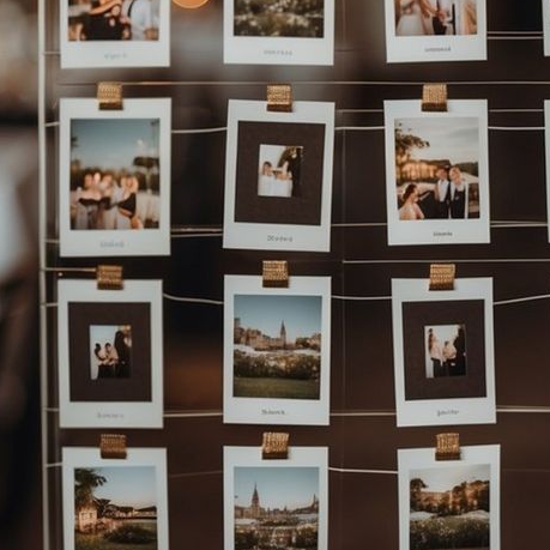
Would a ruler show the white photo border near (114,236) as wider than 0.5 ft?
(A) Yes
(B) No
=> (B) No
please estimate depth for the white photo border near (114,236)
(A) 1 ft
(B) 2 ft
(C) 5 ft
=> (C) 5 ft
